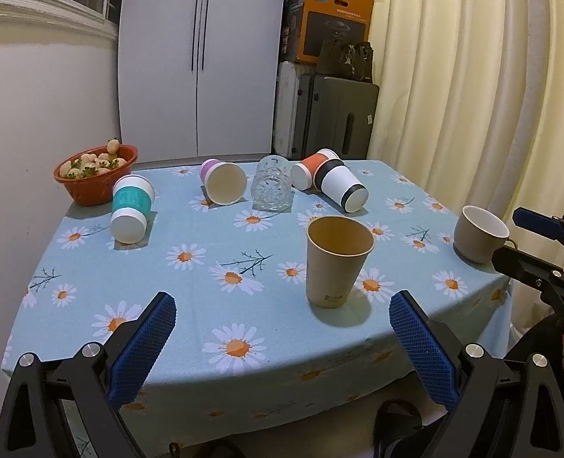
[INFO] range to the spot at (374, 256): 382mm
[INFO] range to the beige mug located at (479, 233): 340mm
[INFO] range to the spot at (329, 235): 297mm
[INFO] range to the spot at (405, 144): 1187mm
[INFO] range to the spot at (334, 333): 266mm
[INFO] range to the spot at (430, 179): 1091mm
